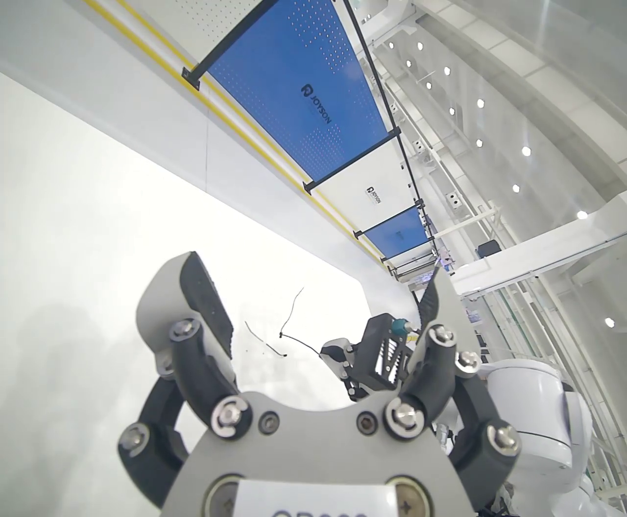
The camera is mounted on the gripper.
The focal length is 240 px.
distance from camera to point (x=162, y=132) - 118cm.
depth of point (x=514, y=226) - 464cm.
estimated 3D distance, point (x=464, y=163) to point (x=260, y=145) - 495cm.
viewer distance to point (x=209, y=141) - 150cm.
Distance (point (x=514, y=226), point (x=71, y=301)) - 616cm.
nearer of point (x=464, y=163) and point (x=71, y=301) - Point (x=71, y=301).
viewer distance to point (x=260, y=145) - 209cm.
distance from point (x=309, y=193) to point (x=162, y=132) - 173cm.
